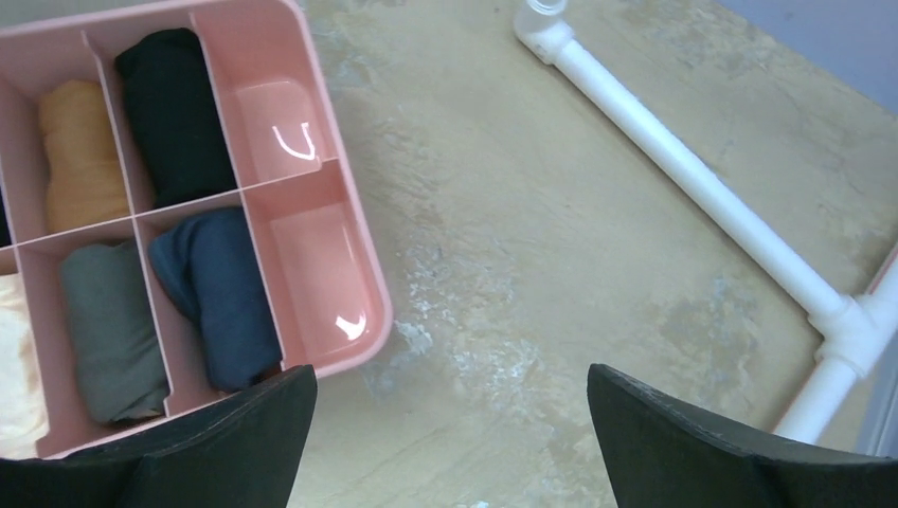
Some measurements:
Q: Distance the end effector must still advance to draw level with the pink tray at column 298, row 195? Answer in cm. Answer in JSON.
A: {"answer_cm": 16.8}
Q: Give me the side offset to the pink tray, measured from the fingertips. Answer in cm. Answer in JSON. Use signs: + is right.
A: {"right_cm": -10.0}
